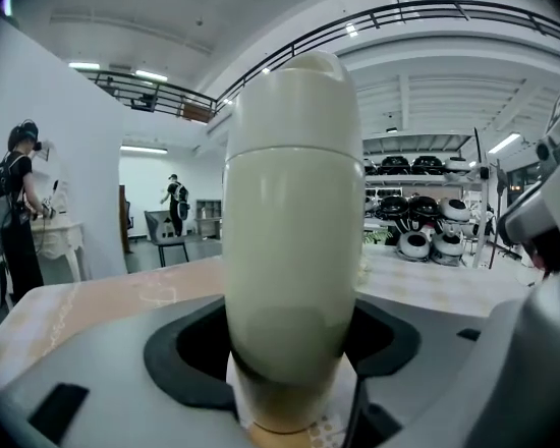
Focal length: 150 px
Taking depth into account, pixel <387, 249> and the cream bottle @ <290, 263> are 2.05 meters apart.
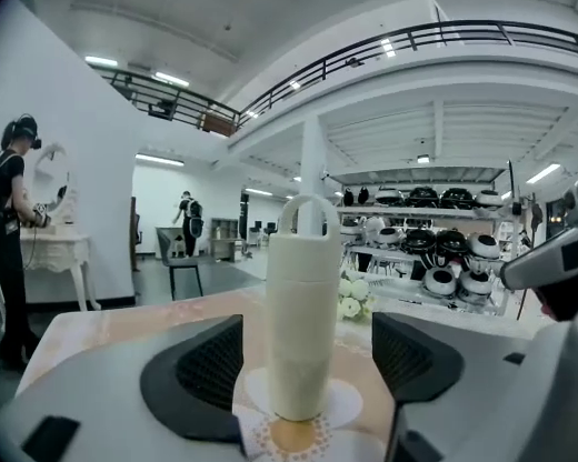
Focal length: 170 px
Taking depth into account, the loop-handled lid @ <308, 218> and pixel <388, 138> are 2.20 meters apart.
